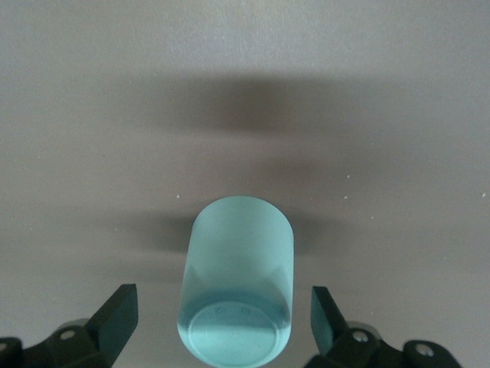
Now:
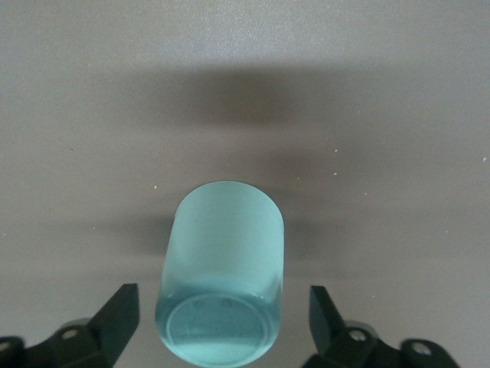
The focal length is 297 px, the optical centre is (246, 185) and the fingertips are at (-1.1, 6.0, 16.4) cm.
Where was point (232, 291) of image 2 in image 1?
[248, 301]
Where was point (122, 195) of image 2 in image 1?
[146, 200]
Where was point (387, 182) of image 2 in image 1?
[390, 199]
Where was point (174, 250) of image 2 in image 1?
[194, 259]
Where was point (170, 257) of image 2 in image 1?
[190, 266]
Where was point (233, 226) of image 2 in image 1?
[251, 241]
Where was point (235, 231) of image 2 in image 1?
[252, 246]
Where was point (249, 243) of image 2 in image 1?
[265, 257]
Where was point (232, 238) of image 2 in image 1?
[249, 251]
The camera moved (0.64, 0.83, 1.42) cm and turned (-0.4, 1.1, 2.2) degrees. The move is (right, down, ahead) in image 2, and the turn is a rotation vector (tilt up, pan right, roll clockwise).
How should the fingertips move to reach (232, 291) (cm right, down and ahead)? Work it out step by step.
In image 1: (248, 301)
Lens distortion: small
Without the rotation = (248, 301) rotated by (0.4, -1.1, -2.2) degrees = (247, 299)
Parallax in x = 247 - 232 = 15 px
Pixels from centre = 247 - 246 = 1 px
Depth = (focal length · move right - pixels from centre · move ahead) / parallax = (297 · 0.64 - 1 · 1.42) / 15 = (190.08 - 1.42) / 15 = 188.66 / 15 = 12.6 cm
Right of the camera = (x - centre x) · depth / focal length = (232 - 246) · 12.6 / 297 = -0.6 cm
Down from the camera = (y - centre y) · depth / focal length = (291 - 185) · 12.6 / 297 = 4.5 cm
From the fingertips = (right, down, depth) - fingertips = (-0.6, 4.5, 12.6) - (-1.1, 6.0, 16.4) = (0.5, -1.5, -3.8) cm
Would closing now pinch that exact spot? no
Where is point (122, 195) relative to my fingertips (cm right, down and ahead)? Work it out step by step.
In image 1: (146, 200)
Lens distortion: small
Without the rotation = (146, 200) rotated by (0.4, -1.1, -2.2) degrees = (140, 202)
Parallax in x = 140 - 122 = 18 px
Pixels from centre = 140 - 246 = -106 px
Depth = (focal length · move right - pixels from centre · move ahead) / parallax = (297 · 0.64 - (-106) · 1.42) / 18 = (190.08 - (-150.52)) / 18 = 340.6 / 18 = 18.9 cm
Right of the camera = (x - centre x) · depth / focal length = (122 - 246) · 18.9 / 297 = -7.9 cm
Down from the camera = (y - centre y) · depth / focal length = (195 - 185) · 18.9 / 297 = 0.6 cm
From the fingertips = (right, down, depth) - fingertips = (-7.9, 0.6, 18.9) - (-1.1, 6.0, 16.4) = (-6.8, -5.4, 2.5) cm
Would closing now pinch that exact spot? no
